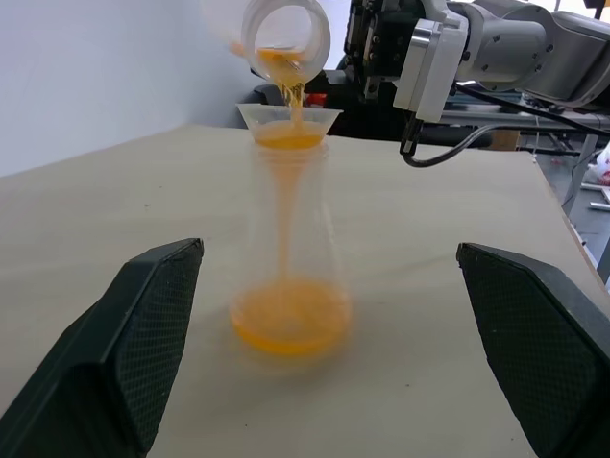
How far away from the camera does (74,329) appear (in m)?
0.06

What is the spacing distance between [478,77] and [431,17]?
0.07 meters

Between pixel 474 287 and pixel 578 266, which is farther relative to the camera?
pixel 578 266

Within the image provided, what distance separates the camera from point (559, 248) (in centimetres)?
40.4

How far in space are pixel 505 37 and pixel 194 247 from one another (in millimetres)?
262

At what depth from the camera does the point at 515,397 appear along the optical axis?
76mm

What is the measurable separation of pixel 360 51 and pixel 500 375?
0.718 ft

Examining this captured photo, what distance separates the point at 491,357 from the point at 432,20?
0.682 ft

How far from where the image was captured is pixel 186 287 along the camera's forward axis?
8.9 centimetres

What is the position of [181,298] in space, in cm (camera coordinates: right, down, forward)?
(-2.7, 1.5, 8.4)

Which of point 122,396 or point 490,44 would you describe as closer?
point 122,396

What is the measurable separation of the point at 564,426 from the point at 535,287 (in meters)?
0.02

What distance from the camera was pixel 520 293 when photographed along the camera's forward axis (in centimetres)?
7.4

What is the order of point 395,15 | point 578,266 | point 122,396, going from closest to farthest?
point 122,396, point 395,15, point 578,266

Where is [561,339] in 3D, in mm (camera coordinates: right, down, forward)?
(43, 19, 63)

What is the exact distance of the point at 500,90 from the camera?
28.9cm

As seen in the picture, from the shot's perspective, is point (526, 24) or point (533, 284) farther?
point (526, 24)

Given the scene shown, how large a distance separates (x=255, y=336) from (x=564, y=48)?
0.980 feet

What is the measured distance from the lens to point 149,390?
0.221 ft

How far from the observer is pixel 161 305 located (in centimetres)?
7.3

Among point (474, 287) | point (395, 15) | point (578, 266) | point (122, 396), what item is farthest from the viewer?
point (578, 266)

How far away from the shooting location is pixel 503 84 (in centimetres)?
28.2

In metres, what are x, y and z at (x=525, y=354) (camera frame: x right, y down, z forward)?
(0.043, 0.024, 0.072)
